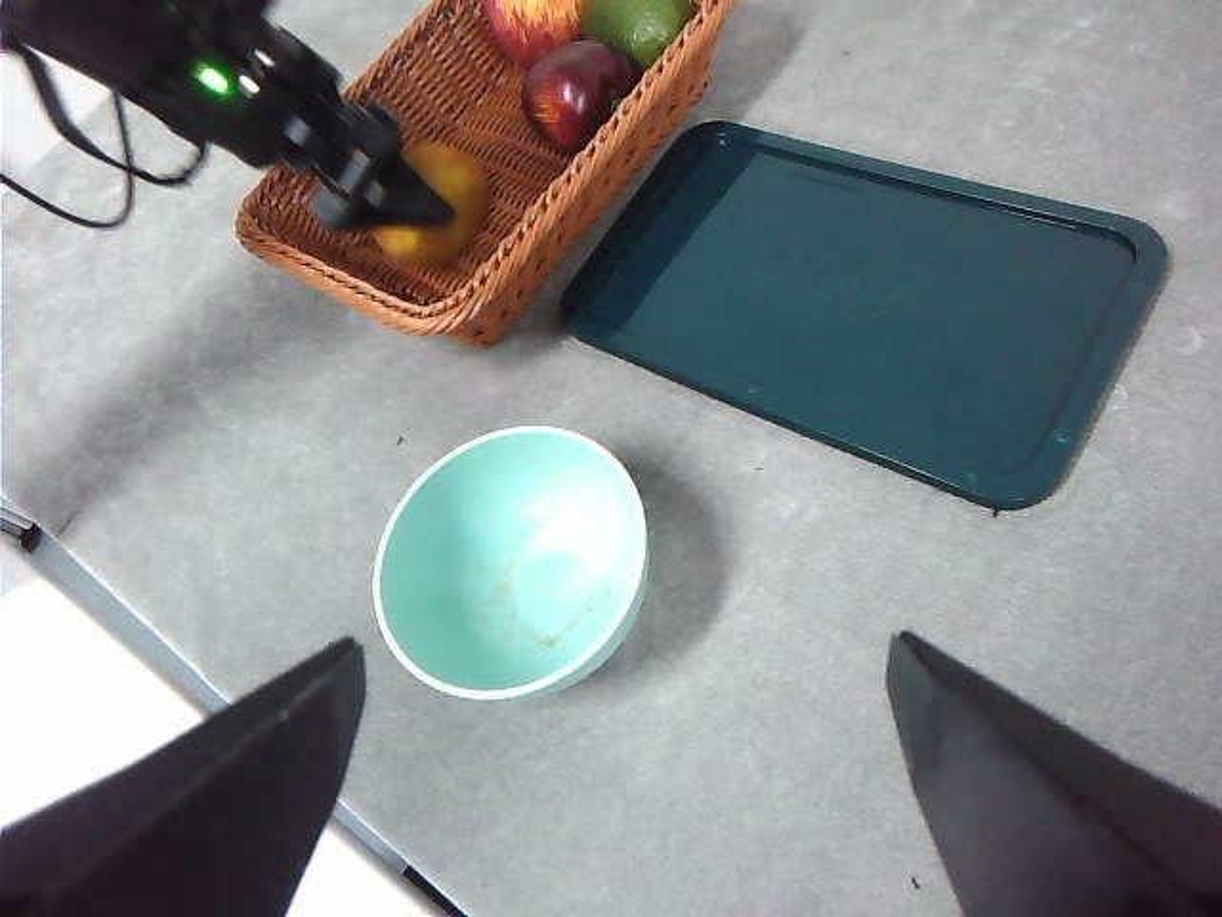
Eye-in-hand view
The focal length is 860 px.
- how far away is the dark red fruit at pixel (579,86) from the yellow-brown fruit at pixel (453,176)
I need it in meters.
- 0.086 m
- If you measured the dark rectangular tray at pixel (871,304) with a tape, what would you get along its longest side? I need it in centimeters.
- 27.1 cm
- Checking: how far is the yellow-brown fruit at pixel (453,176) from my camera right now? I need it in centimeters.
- 49.1 cm
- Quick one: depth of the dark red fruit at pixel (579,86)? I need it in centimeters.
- 47.2 cm
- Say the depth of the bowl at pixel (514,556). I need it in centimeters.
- 41.2 cm
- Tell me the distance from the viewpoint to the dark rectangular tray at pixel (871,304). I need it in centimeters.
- 42.7 cm
